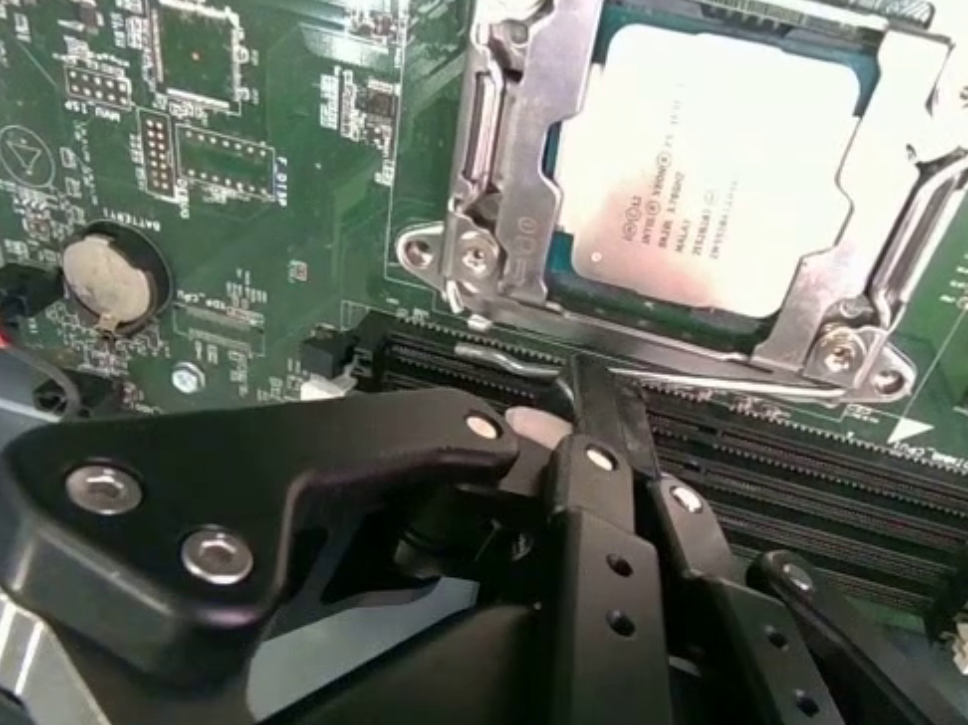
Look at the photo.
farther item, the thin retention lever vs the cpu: The thin retention lever.
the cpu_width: 5 centimeters.
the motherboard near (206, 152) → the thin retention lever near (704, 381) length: 11 centimeters.
